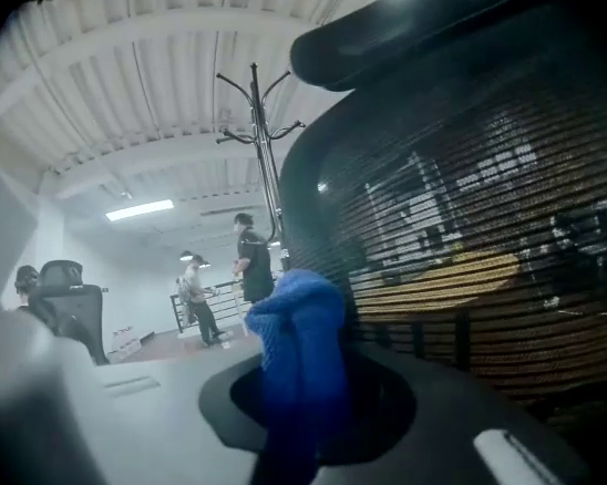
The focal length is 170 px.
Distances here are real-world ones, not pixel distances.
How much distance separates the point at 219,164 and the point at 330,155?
324.9 centimetres

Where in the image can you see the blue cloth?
[301,351]

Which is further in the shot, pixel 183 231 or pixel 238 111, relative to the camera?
pixel 183 231

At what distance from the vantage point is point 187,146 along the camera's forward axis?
183.9 cm

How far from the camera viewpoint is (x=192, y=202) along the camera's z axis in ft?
11.702

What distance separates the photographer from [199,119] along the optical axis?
1.683 meters

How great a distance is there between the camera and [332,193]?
156mm

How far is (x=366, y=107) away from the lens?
12.8cm

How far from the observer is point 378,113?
120mm

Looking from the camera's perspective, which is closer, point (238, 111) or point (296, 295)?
point (296, 295)

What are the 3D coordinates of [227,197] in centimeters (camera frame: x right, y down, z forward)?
(-187.1, -112.1, 391.9)

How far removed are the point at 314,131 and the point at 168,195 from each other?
413.8 cm

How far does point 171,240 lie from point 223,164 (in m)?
3.389

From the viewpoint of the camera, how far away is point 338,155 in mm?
152

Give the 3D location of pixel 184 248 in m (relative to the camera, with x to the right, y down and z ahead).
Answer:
(-3.676, 0.141, 4.589)

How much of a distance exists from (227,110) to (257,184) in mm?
2075

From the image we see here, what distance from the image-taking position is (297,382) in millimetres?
65

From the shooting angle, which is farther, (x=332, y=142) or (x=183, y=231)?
(x=183, y=231)
